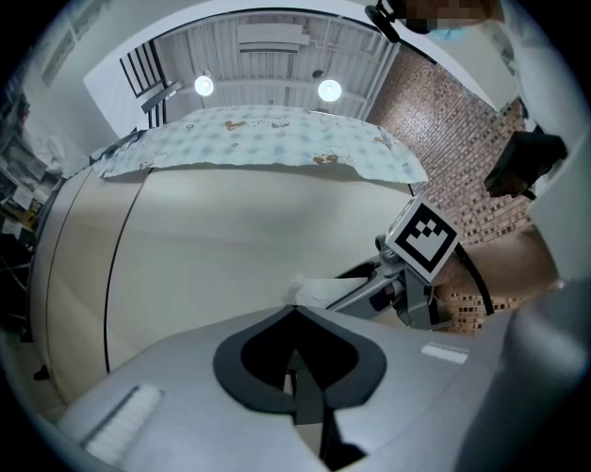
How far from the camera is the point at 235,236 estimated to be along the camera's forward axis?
11.09 inches

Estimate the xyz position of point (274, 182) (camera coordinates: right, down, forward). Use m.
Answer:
(-0.051, -0.135, 0.338)

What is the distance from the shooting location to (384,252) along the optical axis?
159 mm

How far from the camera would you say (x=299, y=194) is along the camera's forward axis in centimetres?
33.2

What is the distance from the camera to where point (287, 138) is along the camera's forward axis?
382 mm

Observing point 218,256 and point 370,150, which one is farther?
point 370,150

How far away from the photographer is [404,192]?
1.250 ft

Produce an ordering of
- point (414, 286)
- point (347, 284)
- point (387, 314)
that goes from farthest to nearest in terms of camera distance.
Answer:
point (387, 314), point (347, 284), point (414, 286)

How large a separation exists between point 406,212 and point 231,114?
68.2cm

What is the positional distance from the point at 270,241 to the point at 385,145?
55.0cm

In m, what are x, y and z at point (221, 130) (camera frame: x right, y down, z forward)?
(-0.259, -0.372, 0.392)

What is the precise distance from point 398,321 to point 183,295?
458 millimetres

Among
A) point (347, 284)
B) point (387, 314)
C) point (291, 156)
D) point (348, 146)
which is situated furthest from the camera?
point (348, 146)

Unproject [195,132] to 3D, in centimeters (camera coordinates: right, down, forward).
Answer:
(-36.7, -38.5, 38.5)

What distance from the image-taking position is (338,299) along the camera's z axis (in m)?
0.157

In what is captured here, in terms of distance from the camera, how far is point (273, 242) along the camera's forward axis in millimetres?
285

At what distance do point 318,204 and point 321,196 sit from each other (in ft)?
0.092

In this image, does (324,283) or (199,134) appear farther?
(199,134)

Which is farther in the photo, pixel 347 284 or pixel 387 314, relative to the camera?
pixel 387 314

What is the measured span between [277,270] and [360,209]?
248 mm

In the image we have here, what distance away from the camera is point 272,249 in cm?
28.0

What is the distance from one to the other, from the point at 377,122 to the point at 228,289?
13.663 feet

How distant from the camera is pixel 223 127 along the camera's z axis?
0.399 m
